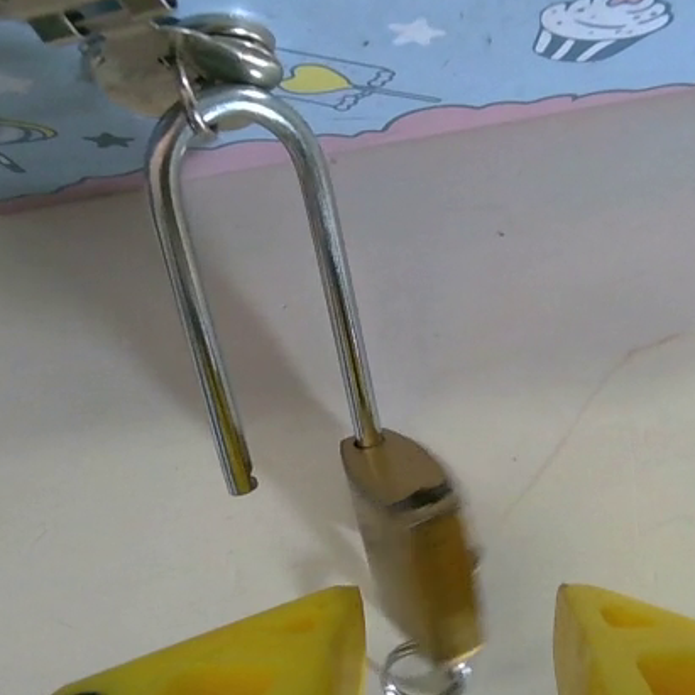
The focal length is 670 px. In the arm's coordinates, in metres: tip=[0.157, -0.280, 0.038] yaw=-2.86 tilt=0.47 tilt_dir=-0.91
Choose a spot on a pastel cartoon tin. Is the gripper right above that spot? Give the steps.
Pastel cartoon tin: at (464, 38)
Going straight down, the gripper lands at: (463, 610)
Error right in the image ≈ 0.004 m
Error up in the image ≈ 0.078 m
Image right, in the arm's axes = (cos(yaw), sin(yaw)) = (cos(-2.86), sin(-2.86)) = (-0.961, -0.278)
Image up, in the arm's axes = (-sin(yaw), cos(yaw)) = (0.278, -0.961)
Move = error right × image right + error up × image up = 0.004 × (-0.961, -0.278) + 0.078 × (0.278, -0.961) = (0.018, -0.076) m
New position = tip + move = (0.157, -0.280) + (0.018, -0.076) = (0.175, -0.356) m
Distance to move = √(0.018² + (-0.076)²) = 0.078 m
Lined up (within 0.02 m)? 0.078 ≥ 0.02, so no
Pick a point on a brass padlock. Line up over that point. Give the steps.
Brass padlock: at (415, 545)
Going straight down, the gripper lands at: (463, 610)
Error right in the image ≈ -0.005 m
Error up in the image ≈ 0.011 m
Image right, in the arm's axes = (cos(yaw), sin(yaw)) = (cos(-2.86), sin(-2.86)) = (-0.961, -0.278)
Image up, in the arm's axes = (-sin(yaw), cos(yaw)) = (0.278, -0.961)
Move = error right × image right + error up × image up = -0.005 × (-0.961, -0.278) + 0.011 × (0.278, -0.961) = (0.008, -0.009) m
New position = tip + move = (0.157, -0.280) + (0.008, -0.009) = (0.165, -0.289) m
Distance to move = √(0.008² + (-0.009)²) = 0.012 m
Lined up already (within 0.02 m)? 0.012 < 0.02, so yes
